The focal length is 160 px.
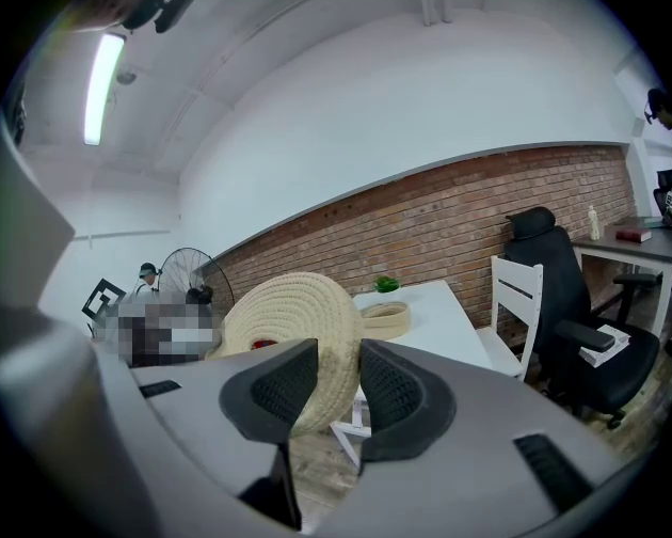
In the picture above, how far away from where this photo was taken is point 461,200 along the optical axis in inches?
31.20

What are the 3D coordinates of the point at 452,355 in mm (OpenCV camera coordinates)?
(294, 222, 329)

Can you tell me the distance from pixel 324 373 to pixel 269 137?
5.441 feet

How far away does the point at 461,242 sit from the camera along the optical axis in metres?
0.840

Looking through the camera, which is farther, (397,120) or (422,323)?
(397,120)

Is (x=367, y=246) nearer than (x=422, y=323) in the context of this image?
No

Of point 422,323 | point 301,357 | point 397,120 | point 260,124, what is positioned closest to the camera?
point 301,357

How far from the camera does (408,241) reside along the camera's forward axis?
3.194 feet

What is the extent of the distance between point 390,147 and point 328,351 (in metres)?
1.076

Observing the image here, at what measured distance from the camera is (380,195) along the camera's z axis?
0.989 metres

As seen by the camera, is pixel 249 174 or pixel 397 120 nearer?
pixel 397 120

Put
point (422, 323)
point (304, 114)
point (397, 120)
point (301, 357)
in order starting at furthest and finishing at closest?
point (304, 114) > point (397, 120) > point (422, 323) > point (301, 357)

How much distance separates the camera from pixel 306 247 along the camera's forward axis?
128.4 centimetres

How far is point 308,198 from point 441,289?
1.001 metres

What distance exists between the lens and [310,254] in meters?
1.278

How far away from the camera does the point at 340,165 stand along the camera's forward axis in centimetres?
92.6

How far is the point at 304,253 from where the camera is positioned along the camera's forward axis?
1303 millimetres

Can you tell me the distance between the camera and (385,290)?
73.1cm

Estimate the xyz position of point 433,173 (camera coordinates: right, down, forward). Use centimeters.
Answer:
(60.9, -59.3, 82.5)

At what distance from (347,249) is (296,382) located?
1092 millimetres

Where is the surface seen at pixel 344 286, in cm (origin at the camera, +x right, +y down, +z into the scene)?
(6.0, 13.3, 120.8)

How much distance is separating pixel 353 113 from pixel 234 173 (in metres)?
1.262

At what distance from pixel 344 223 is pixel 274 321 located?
3.457ft
